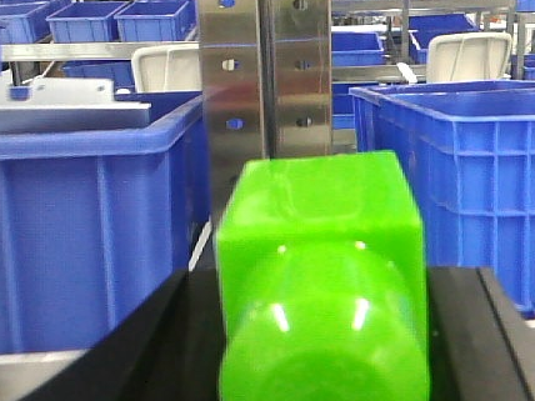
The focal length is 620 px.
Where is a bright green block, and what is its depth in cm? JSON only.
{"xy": [325, 376], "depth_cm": 7.6}
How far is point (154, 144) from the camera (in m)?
0.417
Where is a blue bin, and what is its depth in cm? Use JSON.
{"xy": [61, 229], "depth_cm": 40.0}
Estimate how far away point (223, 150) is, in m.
0.532
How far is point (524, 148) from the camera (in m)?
0.462
